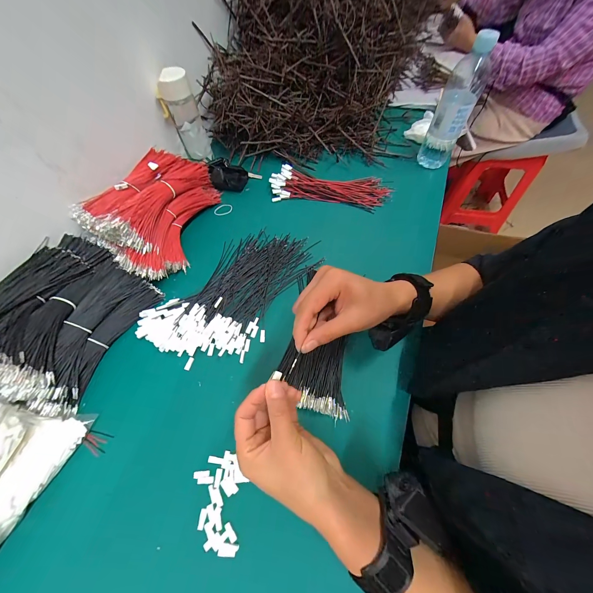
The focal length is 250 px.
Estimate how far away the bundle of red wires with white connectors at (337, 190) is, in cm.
56.0
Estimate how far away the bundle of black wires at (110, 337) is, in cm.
40.4
